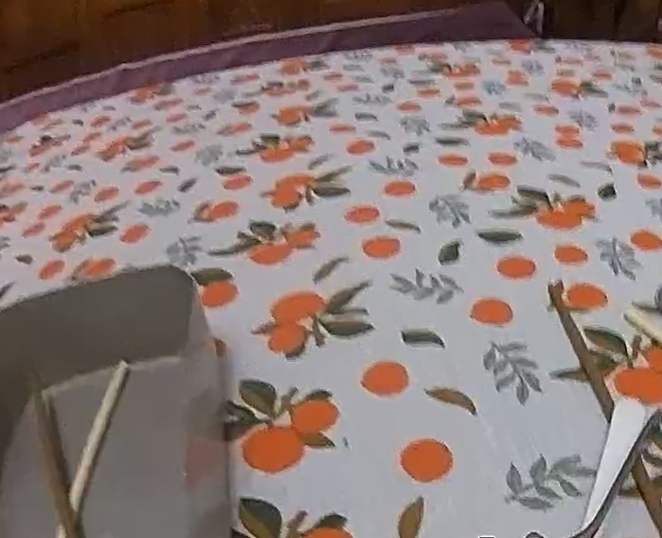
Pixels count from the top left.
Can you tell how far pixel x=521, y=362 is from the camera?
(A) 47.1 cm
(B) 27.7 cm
B
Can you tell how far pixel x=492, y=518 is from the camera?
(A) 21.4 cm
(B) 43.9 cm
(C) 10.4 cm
A
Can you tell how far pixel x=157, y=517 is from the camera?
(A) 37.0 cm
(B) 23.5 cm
B
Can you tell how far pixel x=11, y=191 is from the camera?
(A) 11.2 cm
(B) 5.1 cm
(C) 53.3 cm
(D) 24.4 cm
C
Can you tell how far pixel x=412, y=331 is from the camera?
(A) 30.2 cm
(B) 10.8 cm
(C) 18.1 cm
A
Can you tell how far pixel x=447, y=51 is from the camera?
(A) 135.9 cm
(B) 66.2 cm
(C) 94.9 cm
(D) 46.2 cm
B
